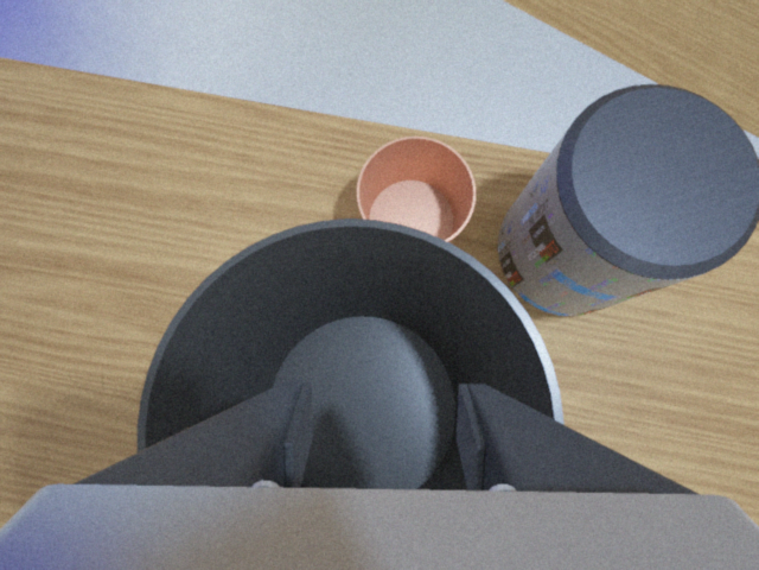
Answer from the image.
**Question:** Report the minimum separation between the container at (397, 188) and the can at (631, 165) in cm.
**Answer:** 2.0cm

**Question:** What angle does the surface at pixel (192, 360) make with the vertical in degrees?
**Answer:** 9 degrees

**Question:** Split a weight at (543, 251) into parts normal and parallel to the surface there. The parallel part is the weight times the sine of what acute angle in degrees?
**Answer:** 90 degrees

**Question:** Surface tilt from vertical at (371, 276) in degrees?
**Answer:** 9 degrees

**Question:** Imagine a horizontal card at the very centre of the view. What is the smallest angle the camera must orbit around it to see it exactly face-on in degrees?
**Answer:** 10 degrees

